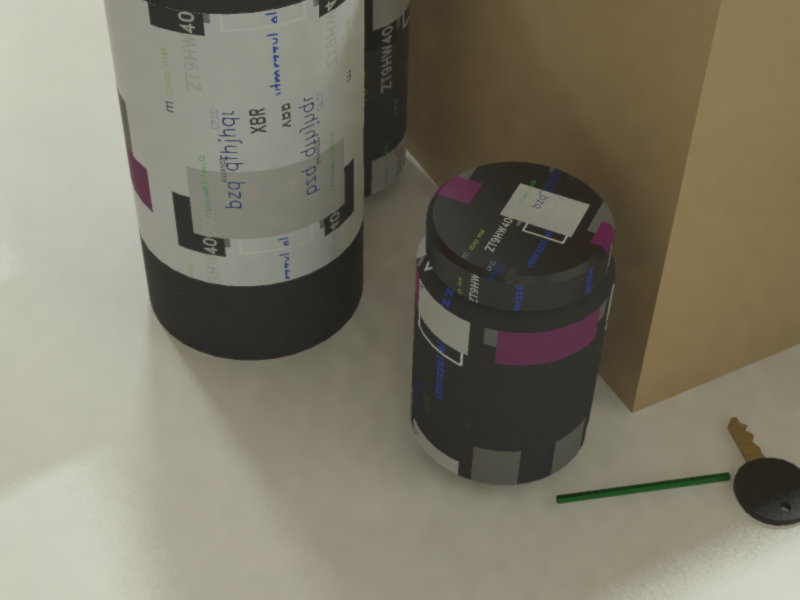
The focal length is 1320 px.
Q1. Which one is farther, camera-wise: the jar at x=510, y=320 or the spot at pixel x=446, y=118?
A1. My answer is the spot at pixel x=446, y=118.

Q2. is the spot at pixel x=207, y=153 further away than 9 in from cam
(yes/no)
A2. Yes

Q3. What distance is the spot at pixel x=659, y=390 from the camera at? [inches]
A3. 19.6 in from the camera.

